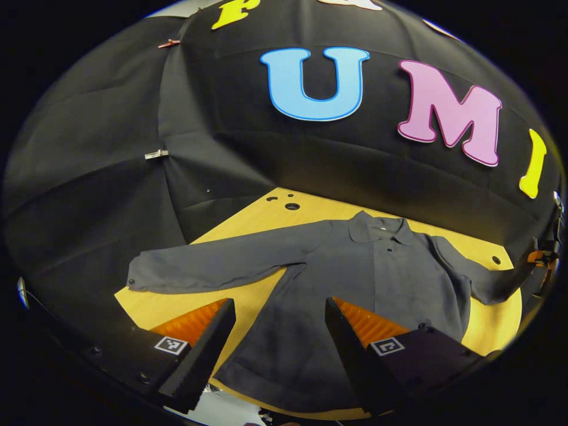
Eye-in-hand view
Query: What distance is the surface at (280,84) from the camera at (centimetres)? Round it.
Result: 45
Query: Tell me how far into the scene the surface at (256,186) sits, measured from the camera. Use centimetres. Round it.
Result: 79
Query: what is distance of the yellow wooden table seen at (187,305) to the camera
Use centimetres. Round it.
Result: 28
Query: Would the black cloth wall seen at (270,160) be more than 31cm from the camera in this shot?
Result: Yes
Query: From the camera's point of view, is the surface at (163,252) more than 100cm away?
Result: No
